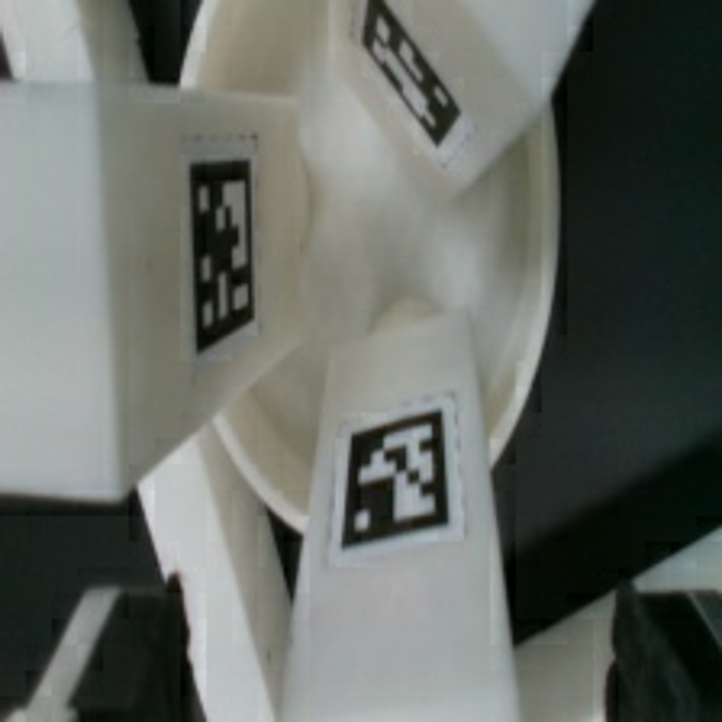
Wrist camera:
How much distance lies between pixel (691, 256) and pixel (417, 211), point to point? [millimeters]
83 mm
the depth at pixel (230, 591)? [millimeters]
149 mm
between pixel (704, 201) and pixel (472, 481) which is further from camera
pixel (704, 201)
